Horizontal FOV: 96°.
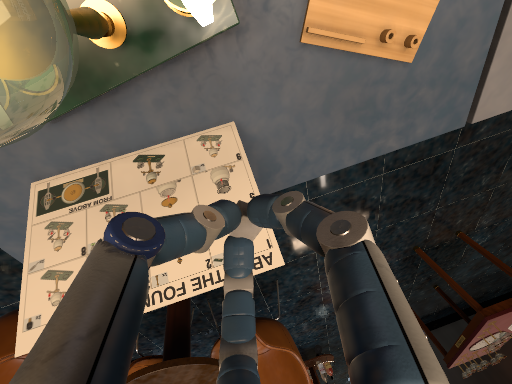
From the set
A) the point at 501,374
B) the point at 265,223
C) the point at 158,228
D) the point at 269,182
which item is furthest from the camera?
the point at 501,374

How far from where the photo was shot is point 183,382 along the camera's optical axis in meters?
1.30

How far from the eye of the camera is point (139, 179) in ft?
1.46

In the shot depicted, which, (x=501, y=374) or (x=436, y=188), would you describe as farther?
(x=501, y=374)

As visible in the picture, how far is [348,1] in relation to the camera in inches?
16.03

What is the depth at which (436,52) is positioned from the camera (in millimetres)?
503

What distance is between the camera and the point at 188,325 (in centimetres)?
160.6

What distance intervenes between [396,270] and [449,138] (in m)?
1.60

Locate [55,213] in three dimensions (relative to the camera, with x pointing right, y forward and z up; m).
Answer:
(-0.370, 0.428, -0.040)

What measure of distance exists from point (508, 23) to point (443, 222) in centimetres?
233.2

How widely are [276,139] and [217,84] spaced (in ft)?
0.57

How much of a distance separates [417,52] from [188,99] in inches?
19.29

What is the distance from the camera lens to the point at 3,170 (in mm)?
440

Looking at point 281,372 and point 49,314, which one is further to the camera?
point 281,372

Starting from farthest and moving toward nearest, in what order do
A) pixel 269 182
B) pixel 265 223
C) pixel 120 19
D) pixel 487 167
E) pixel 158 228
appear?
1. pixel 487 167
2. pixel 269 182
3. pixel 120 19
4. pixel 265 223
5. pixel 158 228

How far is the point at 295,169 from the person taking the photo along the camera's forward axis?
0.59 meters

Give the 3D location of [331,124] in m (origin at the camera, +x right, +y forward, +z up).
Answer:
(0.177, 0.543, 0.158)

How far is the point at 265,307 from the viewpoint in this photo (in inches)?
96.24

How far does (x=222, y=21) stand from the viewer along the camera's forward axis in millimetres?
373

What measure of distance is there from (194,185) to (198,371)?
1.31m

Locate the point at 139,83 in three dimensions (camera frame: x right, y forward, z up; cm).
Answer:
(-20.7, 41.2, 19.2)

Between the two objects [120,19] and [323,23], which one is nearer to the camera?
[120,19]

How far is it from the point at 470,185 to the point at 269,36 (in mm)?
2523
